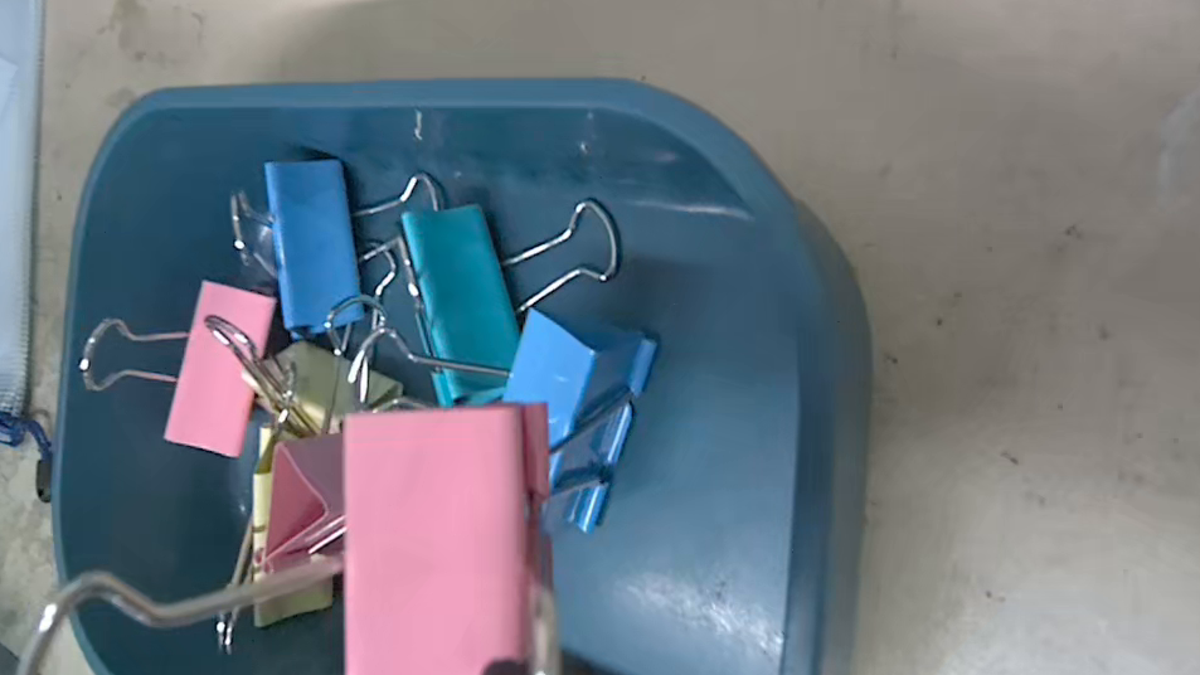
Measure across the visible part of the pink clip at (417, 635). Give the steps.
Actual size ≈ 2.3 cm
Edges: (345, 635), (525, 635)
Size in the image = 525 − 345 = 180 px
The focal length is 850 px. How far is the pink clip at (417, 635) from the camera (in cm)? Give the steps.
Distance from the camera = focal length × actual size ÷ size in the image = 850 × 2.3 ÷ 180 = 10.9 cm
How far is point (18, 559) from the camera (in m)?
0.432
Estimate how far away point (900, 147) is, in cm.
18.7
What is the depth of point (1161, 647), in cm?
15.6
